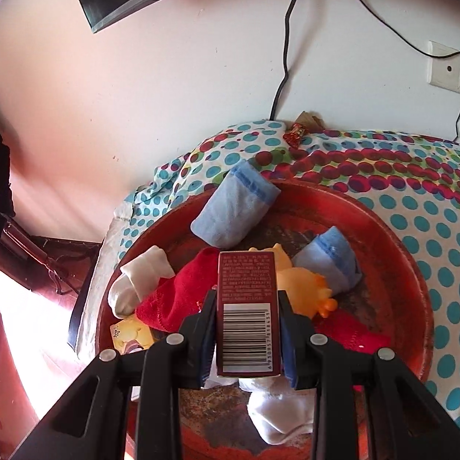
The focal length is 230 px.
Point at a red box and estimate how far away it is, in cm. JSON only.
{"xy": [248, 329], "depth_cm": 9.6}
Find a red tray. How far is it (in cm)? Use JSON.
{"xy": [391, 299], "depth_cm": 18.1}
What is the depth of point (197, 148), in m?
0.378
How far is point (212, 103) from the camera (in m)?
0.374
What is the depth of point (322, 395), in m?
0.051
